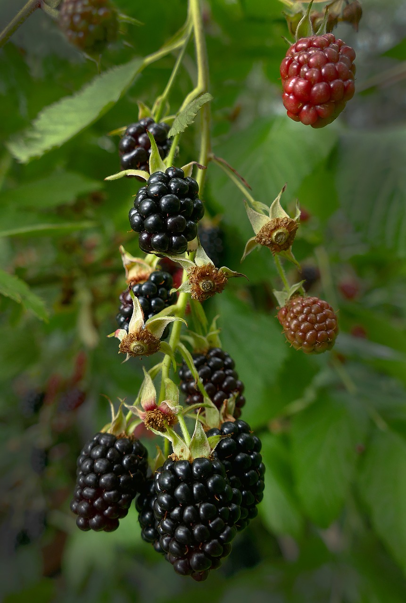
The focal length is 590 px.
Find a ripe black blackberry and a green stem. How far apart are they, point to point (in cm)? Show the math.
Ripe black blackberry: pixel (195, 514), depth: about 12.0 cm
Green stem: pixel (172, 77), depth: about 15.0 cm
Gap across the image: about 10.1 cm
Depth gap = 15.0 - 12.0 = 3.0 cm
Distance = sqrt(gap across the image^2 + depth gap^2) = sqrt(10.1^2 + 3.0^2) = 10.5 cm
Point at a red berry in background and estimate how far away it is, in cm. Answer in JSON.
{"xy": [317, 79], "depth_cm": 12.2}
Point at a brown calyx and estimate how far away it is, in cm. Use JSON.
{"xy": [277, 234], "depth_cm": 13.1}
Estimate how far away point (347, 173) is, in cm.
22.5
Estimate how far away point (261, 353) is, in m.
0.208
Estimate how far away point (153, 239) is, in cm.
12.0
